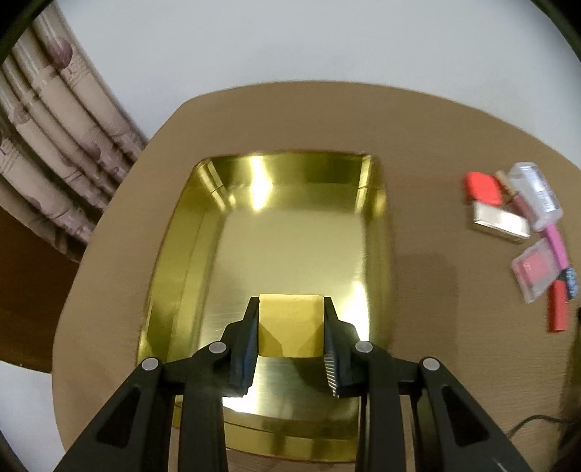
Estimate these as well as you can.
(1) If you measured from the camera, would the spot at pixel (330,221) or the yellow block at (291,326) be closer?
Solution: the yellow block at (291,326)
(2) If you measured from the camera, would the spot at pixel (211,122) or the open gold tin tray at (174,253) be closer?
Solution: the open gold tin tray at (174,253)
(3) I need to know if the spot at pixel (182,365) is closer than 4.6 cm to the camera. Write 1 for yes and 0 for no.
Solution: 0
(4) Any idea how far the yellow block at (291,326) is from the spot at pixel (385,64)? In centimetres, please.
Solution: 46.4 cm
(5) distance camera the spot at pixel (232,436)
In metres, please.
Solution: 0.130 m
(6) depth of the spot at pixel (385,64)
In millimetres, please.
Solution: 315 mm
